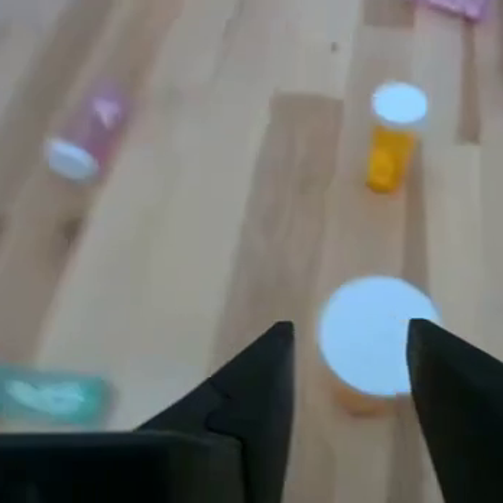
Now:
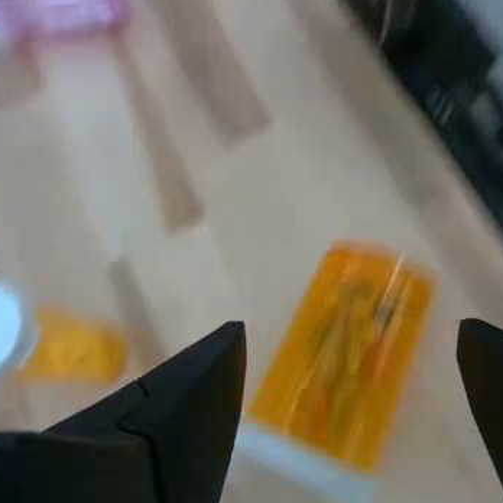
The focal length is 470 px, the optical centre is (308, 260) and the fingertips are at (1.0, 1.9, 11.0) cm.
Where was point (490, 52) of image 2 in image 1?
out of view
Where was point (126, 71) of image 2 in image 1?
[466, 46]
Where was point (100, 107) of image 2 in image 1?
[441, 56]
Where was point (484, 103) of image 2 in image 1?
out of view
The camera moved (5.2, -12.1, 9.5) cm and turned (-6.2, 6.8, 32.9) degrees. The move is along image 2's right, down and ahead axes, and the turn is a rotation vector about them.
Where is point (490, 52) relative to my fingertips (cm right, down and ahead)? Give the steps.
In image 1: out of view, so can't triangulate
Estimated depth ≈ 15.9 cm
Right of the camera = (x − centre x) × depth ÷ focal length = (490 − 308) × 15.9 ÷ 470 = 6.2 cm
Down from the camera = (y − centre y) × depth ÷ focal length = (52 − 260) × 15.9 ÷ 470 = -7.0 cm
From the fingertips = (right, down, depth) − fingertips = (6.2, -7.0, 15.9) − (1.0, 1.9, 11.0) = (5.2, -8.9, 4.9) cm
Between the fingers? no
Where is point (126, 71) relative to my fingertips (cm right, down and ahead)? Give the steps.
In image 1: (466, 46)
Lens distortion: small
Without the rotation = (466, 46) rotated by (6.2, -6.8, -32.9) degrees = (256, -52)
Disparity in x = 256 − 126 = 130 px
Pixels from centre = 256 − 308 = -52 px
Depth = (focal length × move right − pixels from centre × move ahead) ÷ disparity = (470 × 5.2 − (-52) × 9.5) ÷ 130 = (2444 − (-494)) ÷ 130 = 2938 ÷ 130 = 22.6 cm
Right of the camera = (x − centre x) × depth ÷ focal length = (126 − 308) × 22.6 ÷ 470 = -8.8 cm
Down from the camera = (y − centre y) × depth ÷ focal length = (71 − 260) × 22.6 ÷ 470 = -9.1 cm
From the fingertips = (right, down, depth) − fingertips = (-8.8, -9.1, 22.6) − (1.0, 1.9, 11.0) = (-9.8, -11.0, 11.6) cm
Between the fingers? no
